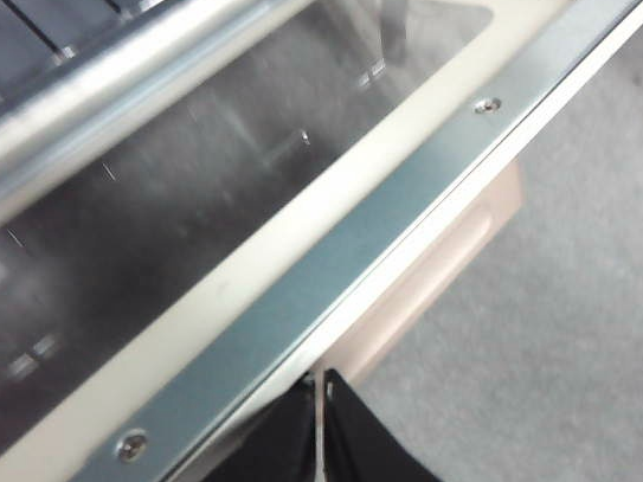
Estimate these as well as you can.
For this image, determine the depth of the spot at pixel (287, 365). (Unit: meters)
0.106 m.
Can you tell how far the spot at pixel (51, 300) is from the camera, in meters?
I'd say 0.234 m.
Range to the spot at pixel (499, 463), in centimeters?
About 24.8 cm.
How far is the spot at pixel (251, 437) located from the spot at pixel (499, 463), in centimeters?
I get 19.9 cm.
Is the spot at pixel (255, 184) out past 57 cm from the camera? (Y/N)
N
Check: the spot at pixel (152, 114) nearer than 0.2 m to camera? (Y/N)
N
